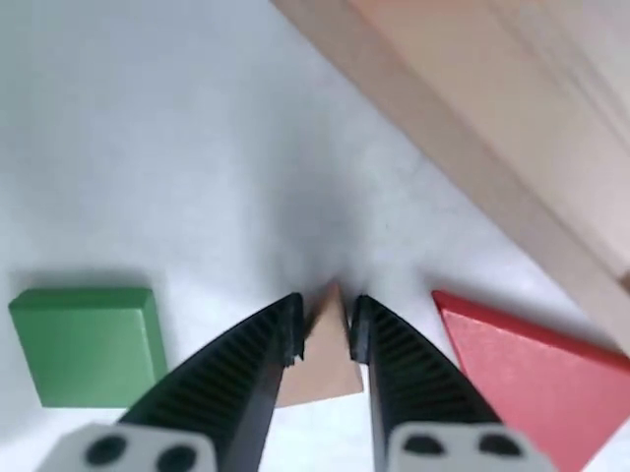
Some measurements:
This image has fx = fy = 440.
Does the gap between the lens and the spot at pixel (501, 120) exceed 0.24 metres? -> No.
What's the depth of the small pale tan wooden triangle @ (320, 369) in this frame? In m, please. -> 0.123
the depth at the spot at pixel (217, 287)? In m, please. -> 0.120
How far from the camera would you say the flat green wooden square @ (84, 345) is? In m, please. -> 0.117
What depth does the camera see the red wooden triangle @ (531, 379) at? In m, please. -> 0.126
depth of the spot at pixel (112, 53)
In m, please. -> 0.094
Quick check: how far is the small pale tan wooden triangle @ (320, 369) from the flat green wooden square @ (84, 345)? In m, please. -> 0.063
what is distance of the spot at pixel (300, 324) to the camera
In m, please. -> 0.118
